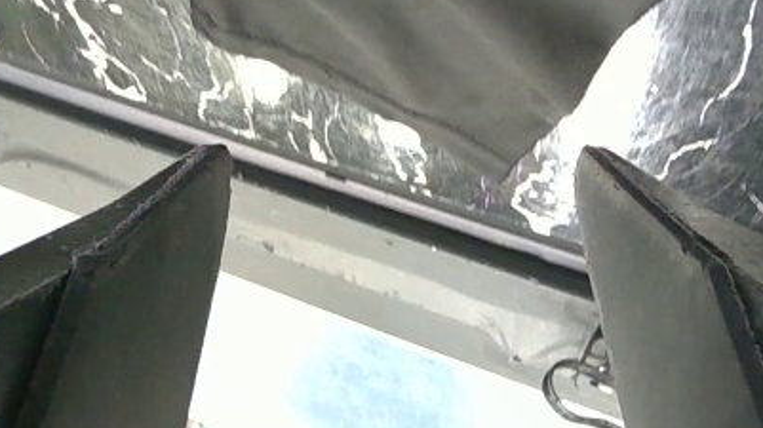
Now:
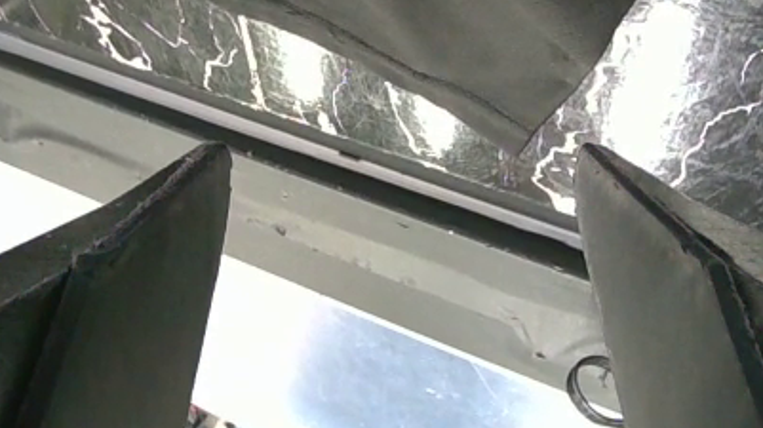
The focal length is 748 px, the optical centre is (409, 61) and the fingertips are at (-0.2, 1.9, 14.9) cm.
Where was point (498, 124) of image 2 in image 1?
[481, 155]
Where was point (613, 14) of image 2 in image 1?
[590, 65]
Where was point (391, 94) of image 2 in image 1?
[380, 125]
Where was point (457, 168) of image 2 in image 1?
[441, 192]
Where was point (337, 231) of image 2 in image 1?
[324, 247]
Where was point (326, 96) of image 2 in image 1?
[317, 126]
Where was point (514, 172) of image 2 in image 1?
[495, 196]
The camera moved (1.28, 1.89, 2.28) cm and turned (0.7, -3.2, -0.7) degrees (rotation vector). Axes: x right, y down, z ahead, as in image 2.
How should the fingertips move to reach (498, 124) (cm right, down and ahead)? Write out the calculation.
Same point in image 1: (481, 155)
Lens distortion: small
With the camera's turn undone = (481, 155) rotated by (-0.7, 3.2, 0.7) degrees = (522, 166)
Shift in y = 166 - 124 = 42 px
Pixels from centre = 166 - 61 = 105 px
Depth = (focal length * move down - pixels from centre * move ahead) / shift = (748 * 1.89 - 105 * 2.28) / 42 = (1413.72 - 239.4) / 42 = 1174.32 / 42 = 28.0 cm
Right of the camera = (x - centre x) * depth / focal length = (498 - 409) * 28.0 / 748 = 3.3 cm
Down from the camera = (y - centre y) * depth / focal length = (124 - 61) * 28.0 / 748 = 2.4 cm
From the fingertips = (right, down, depth) - fingertips = (3.3, 2.4, 28.0) - (-0.2, 1.9, 14.9) = (3.5, 0.5, 13.1) cm
Is that point where the fingertips would close? no
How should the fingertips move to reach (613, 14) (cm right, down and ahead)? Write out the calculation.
Same point in image 1: (590, 65)
Lens distortion: small
With the camera's turn undone = (590, 65) rotated by (-0.7, 3.2, 0.7) degrees = (635, 77)
Shift in y = 77 - 14 = 63 px
Pixels from centre = 77 - 61 = 16 px
Depth = (focal length * move down - pixels from centre * move ahead) / shift = (748 * 1.89 - 16 * 2.28) / 63 = (1413.72 - 36.48) / 63 = 1377.24 / 63 = 21.9 cm
Right of the camera = (x - centre x) * depth / focal length = (613 - 409) * 21.9 / 748 = 6.0 cm
Down from the camera = (y - centre y) * depth / focal length = (14 - 61) * 21.9 / 748 = -1.4 cm
From the fingertips = (right, down, depth) - fingertips = (6.0, -1.4, 21.9) - (-0.2, 1.9, 14.9) = (6.2, -3.3, 7.0) cm
Is that point where the fingertips would close? no
